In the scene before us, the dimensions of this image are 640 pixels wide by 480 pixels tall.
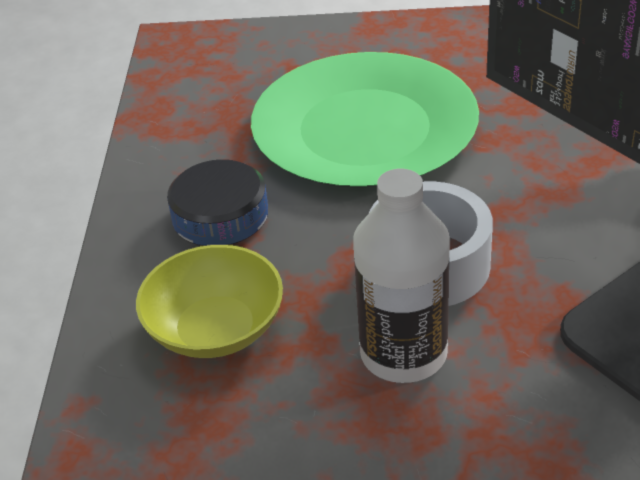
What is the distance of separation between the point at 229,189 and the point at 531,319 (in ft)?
0.910

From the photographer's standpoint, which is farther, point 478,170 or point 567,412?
point 478,170

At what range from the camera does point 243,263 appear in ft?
2.833

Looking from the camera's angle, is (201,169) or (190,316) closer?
(190,316)

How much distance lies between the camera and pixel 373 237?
28.42 inches

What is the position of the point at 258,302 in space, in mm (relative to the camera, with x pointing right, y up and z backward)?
(-49, -50, -852)

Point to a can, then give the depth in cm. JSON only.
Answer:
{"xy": [218, 202], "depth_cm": 90.8}

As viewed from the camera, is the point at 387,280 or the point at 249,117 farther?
the point at 249,117

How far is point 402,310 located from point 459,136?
29.2cm

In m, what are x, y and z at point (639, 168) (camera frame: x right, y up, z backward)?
(0.285, 0.064, -0.958)

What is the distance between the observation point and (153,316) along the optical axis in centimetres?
83.5

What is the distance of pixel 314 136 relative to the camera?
3.346ft

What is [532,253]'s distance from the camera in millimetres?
886

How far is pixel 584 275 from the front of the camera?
2.832 feet

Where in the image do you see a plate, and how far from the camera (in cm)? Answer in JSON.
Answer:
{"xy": [364, 117], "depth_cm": 103.7}

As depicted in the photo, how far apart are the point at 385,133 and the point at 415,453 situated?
1.207 ft

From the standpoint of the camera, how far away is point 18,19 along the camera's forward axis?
271.5cm

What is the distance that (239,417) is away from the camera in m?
0.779

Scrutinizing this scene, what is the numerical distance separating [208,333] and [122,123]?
1.030ft
